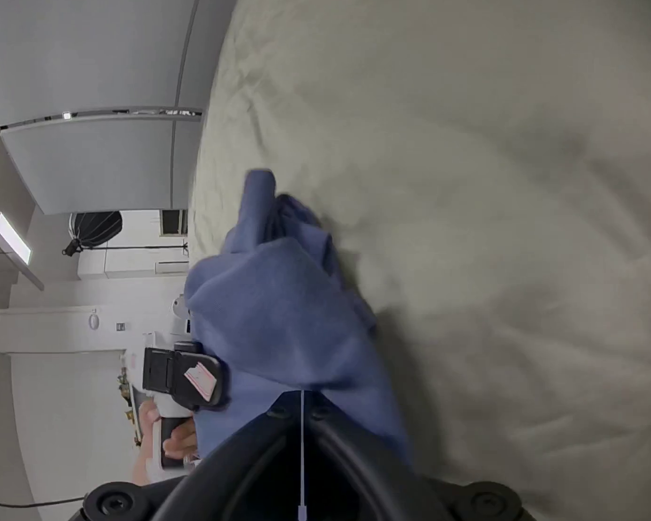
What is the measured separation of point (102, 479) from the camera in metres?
2.863

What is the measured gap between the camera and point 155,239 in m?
5.703

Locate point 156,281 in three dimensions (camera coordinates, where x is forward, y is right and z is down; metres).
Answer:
(5.480, -3.962, 0.432)

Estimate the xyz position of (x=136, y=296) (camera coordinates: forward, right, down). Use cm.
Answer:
(506.9, -429.7, 75.1)

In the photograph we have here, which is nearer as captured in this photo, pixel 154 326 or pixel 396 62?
pixel 396 62

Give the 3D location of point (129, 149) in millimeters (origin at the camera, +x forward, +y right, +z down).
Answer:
(1321, -1227, -746)

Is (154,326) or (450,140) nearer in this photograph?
(450,140)

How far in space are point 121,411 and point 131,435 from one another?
569 millimetres

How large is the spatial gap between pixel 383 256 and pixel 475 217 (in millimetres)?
44

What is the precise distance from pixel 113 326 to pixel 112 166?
486.0 centimetres

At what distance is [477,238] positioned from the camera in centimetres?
7.4

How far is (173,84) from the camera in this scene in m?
1.080

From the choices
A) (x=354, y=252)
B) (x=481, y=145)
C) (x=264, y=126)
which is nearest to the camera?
(x=481, y=145)

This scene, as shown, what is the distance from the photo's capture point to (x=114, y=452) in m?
3.361

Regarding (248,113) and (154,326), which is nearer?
(248,113)

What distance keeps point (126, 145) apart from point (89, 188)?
54.3cm

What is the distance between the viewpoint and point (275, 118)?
0.643 ft

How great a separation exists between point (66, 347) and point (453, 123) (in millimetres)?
6863

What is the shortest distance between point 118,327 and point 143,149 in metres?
5.037

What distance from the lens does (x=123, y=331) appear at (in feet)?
14.855

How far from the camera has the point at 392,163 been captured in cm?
10.1

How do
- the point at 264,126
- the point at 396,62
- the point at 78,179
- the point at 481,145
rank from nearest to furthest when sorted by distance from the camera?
the point at 481,145 < the point at 396,62 < the point at 264,126 < the point at 78,179

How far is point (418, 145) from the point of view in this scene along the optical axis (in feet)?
0.291
